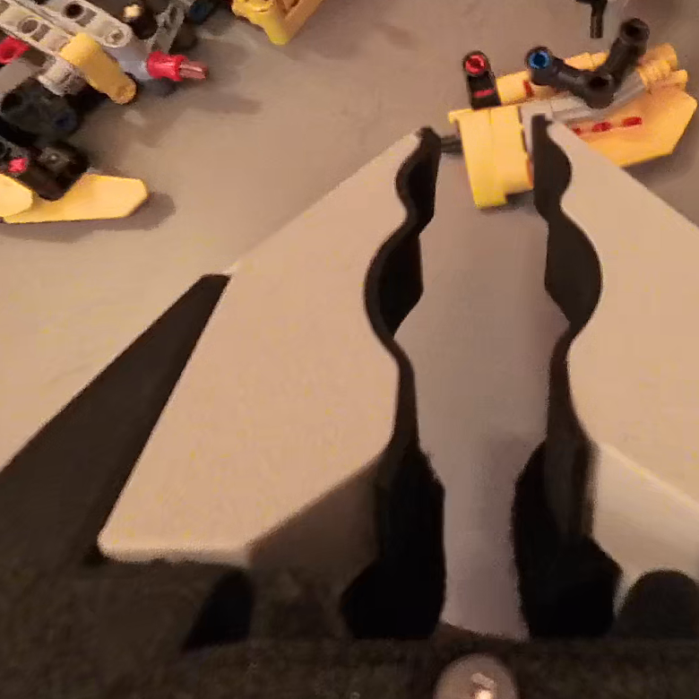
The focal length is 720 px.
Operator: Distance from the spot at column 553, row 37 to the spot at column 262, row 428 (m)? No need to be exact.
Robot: It comes to 0.16m.
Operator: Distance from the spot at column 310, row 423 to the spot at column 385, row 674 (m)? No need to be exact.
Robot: It comes to 0.03m.
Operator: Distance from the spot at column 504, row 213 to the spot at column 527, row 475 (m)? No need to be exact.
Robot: It comes to 0.07m.
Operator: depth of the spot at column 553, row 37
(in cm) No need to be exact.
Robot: Looks like 19cm.
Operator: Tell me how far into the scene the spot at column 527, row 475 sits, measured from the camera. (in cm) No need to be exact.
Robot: It's roughly 17cm from the lens.
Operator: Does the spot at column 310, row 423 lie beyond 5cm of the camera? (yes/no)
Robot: yes
